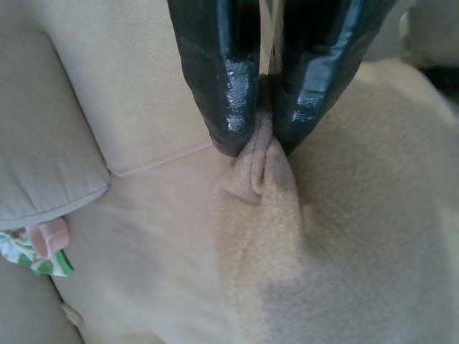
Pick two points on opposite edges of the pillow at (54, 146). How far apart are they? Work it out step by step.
Physical span ≈ 19.4 cm
Edges: (54, 52), (54, 218)
Apparent span = 218 - 52 = 166 px
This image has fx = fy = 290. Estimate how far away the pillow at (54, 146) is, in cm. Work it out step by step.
Depth = focal length · physical span / apparent span = 290 · 19.4 / 166 = 33.9 cm
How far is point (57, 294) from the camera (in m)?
0.669
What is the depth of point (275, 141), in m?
0.079
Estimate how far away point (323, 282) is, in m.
0.079
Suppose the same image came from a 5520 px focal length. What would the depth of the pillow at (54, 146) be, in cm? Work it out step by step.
Depth = focal length · physical span / apparent span = 5520 · 19.4 / 166 = 645.1 cm
